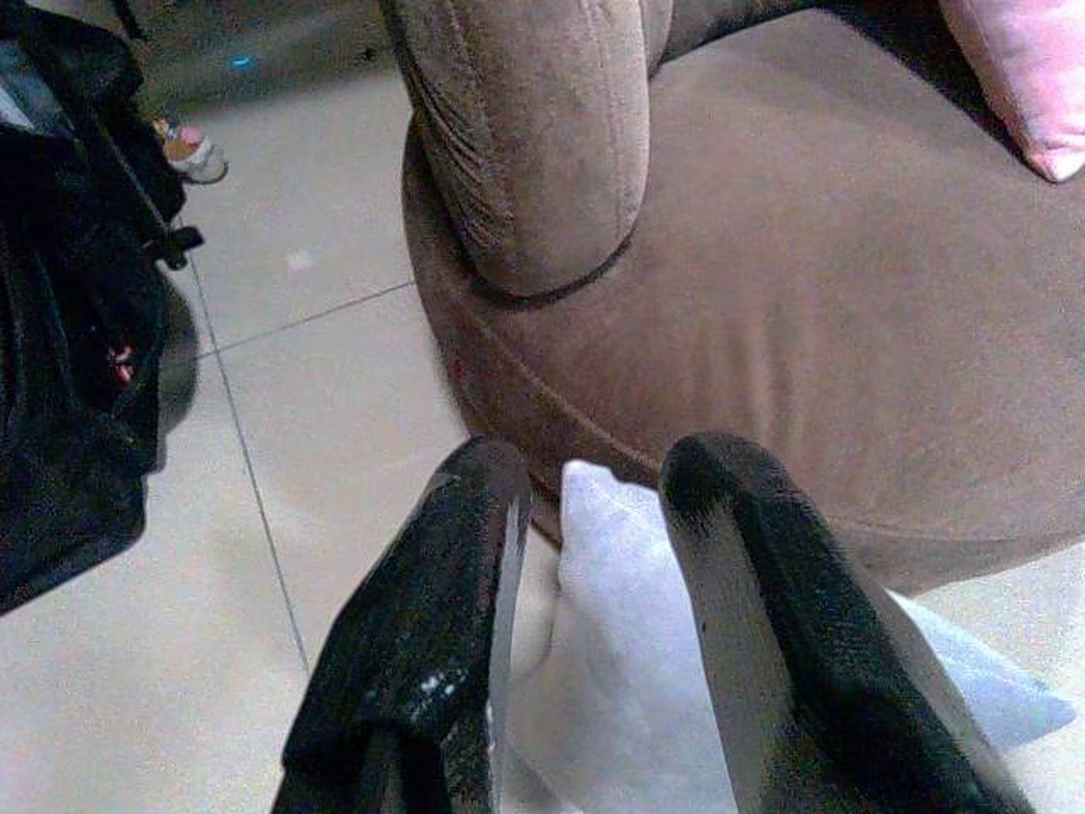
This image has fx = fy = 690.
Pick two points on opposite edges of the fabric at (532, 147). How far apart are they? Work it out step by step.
Real span: about 13.3 cm
Edge pixels: (426, 147), (646, 147)
Span in the image = 646 - 426 = 220 px
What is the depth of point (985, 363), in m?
0.430
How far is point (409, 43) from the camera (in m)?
0.333
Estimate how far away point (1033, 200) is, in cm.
48.5
